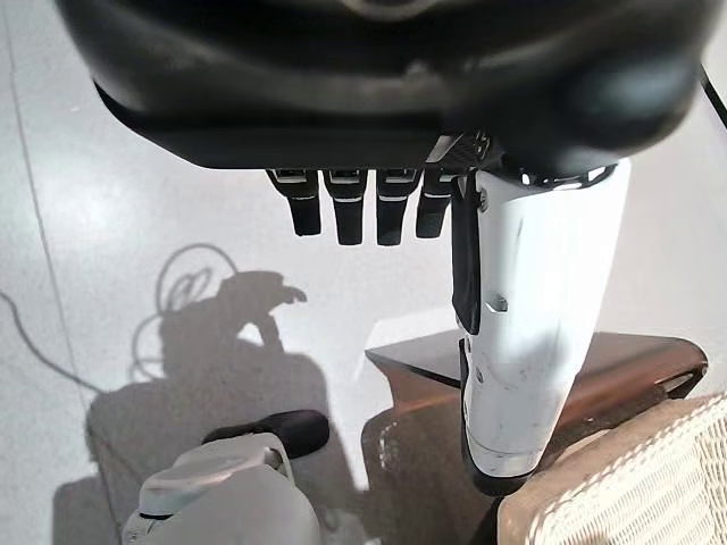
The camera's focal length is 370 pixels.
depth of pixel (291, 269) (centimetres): 61
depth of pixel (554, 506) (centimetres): 25
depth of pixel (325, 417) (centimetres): 58
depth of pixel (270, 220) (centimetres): 62
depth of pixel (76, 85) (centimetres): 56
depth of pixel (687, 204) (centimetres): 109
